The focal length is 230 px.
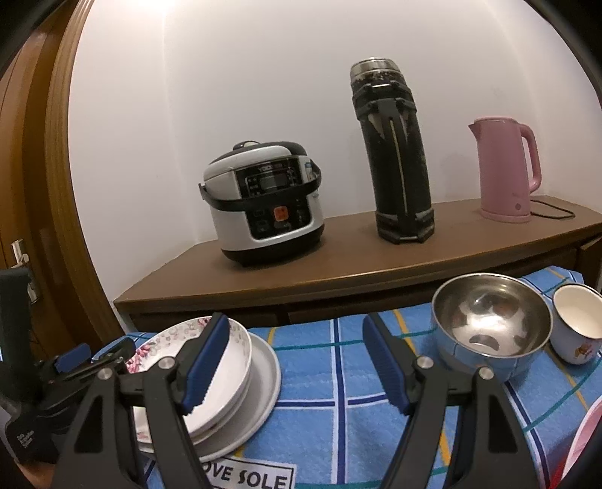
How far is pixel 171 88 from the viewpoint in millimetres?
570

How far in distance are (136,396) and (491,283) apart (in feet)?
0.955

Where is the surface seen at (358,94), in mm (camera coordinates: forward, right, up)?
(308, 110, 276)

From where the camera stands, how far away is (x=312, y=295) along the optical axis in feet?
1.007

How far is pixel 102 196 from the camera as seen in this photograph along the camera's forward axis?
37.0 cm

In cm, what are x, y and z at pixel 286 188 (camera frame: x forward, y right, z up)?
(35.3, -1.2, 10.9)

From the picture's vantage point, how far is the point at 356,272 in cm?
30.0

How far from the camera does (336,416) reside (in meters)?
0.154

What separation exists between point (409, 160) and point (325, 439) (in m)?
0.365

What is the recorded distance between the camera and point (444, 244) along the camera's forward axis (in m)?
0.315

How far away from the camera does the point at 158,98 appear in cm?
53.7

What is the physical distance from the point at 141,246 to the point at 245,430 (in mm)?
520

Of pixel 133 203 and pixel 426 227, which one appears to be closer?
pixel 426 227

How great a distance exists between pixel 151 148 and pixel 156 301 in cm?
47.8

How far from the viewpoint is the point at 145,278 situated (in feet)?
1.588

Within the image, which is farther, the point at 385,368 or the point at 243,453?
the point at 243,453

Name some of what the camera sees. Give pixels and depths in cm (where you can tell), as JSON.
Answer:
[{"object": "counter", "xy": [338, 263], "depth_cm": 34.1}, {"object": "white cup", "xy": [575, 327]}, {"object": "rice cooker", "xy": [263, 210], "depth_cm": 35.3}, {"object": "steel bowl", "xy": [489, 330]}]

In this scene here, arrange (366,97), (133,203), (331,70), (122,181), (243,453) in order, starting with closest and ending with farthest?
(243,453)
(366,97)
(122,181)
(133,203)
(331,70)
